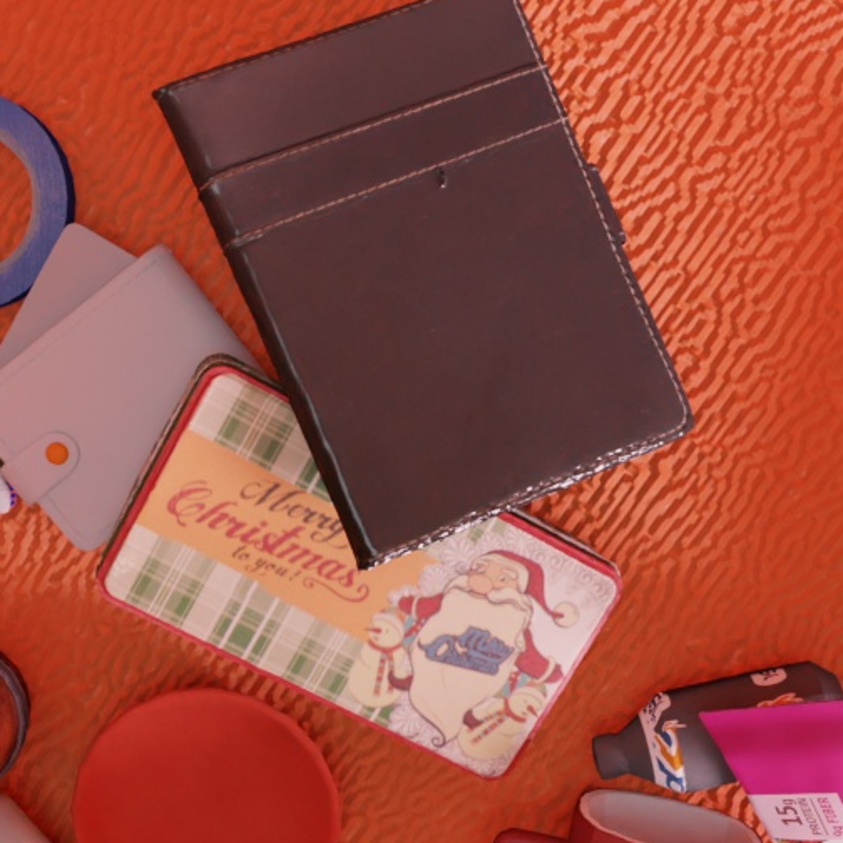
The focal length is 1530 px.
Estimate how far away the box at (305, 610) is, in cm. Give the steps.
Edge pixels: (152, 458), (570, 677)
True size ≈ 20.3 cm
Size in pixels = √((570 − 152)² + (677 − 458)²) = 472 px
Distance from the camera = focal length × true size / size in pixels = 1530 × 20.3 / 472 = 65.8 cm
